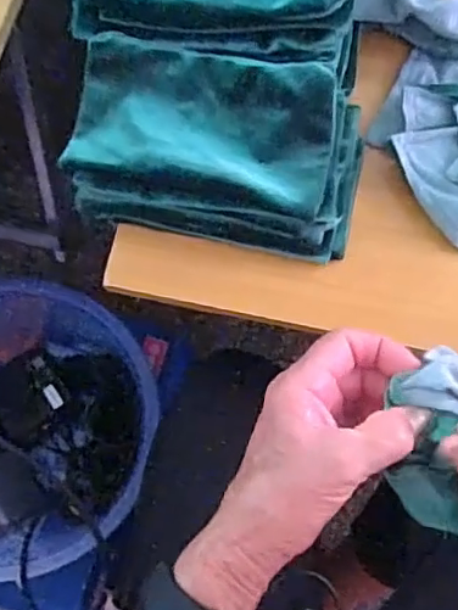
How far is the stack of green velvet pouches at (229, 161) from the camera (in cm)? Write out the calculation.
Edge pixels: (76, 117), (360, 173)
Real size ≈ 18.5 cm
Size in the image = √((360 - 76)² + (173 - 117)²) = 289 px
Focal length ≈ 680 px
Depth = focal length · real size / size in the image = 680 · 18.5 / 289 = 43.5 cm
